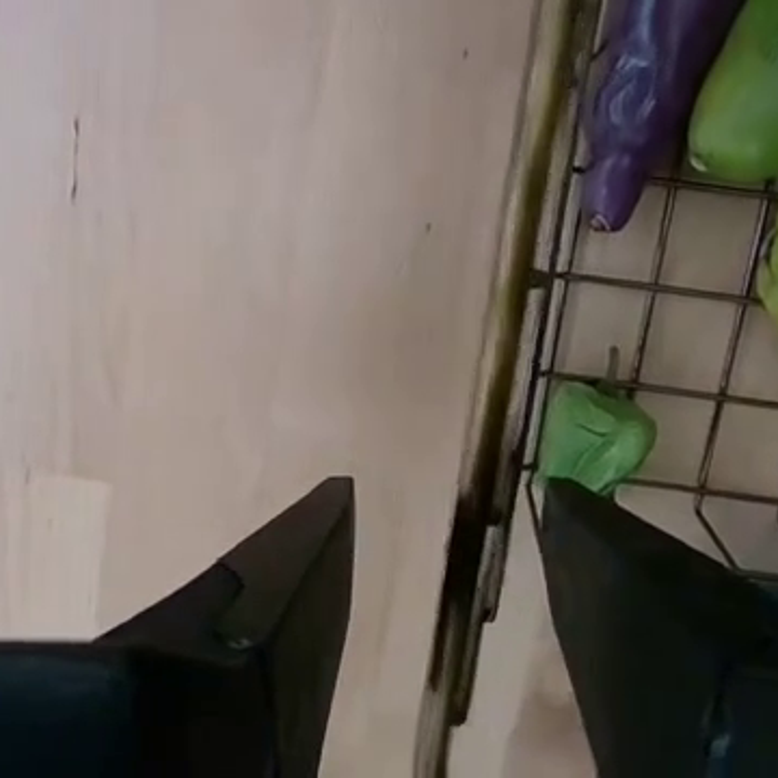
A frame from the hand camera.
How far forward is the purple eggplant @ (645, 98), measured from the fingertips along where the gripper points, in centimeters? approx. 9.4 cm
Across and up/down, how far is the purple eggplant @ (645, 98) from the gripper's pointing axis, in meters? right 0.056 m / up 0.066 m
